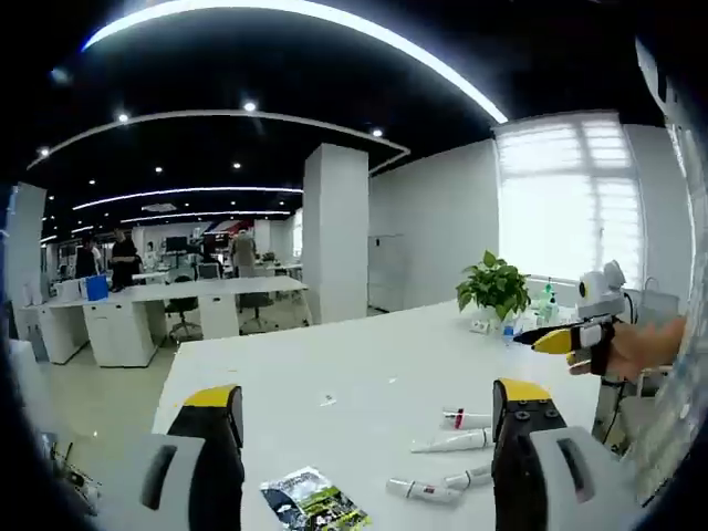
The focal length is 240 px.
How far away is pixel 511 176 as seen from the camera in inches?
76.64

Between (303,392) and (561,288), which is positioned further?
(561,288)

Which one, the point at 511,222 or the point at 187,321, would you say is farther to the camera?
the point at 187,321

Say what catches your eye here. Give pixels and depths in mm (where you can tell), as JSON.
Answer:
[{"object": "potted plant", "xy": [495, 285], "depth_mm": 919}, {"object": "dark printed sachet", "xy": [315, 500]}, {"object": "white counter", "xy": [365, 354], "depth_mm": 820}]

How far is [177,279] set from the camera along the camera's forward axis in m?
2.551

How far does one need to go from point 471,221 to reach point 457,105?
1371mm

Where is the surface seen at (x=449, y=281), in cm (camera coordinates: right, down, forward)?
(105.2, 2.5, 275.3)

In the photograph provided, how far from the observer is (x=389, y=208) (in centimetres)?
358.7

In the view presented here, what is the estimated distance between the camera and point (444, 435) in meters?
0.397

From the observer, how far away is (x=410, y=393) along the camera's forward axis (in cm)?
57.2

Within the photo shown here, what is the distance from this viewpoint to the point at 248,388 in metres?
0.555

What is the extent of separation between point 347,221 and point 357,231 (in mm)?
183

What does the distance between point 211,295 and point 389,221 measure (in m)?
2.740

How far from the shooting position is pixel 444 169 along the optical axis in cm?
267.9

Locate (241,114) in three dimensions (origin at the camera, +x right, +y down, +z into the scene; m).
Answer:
(-1.323, -1.781, 1.791)

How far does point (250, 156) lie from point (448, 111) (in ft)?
10.044

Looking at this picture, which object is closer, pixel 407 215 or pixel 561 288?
pixel 561 288

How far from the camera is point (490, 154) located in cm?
210.1
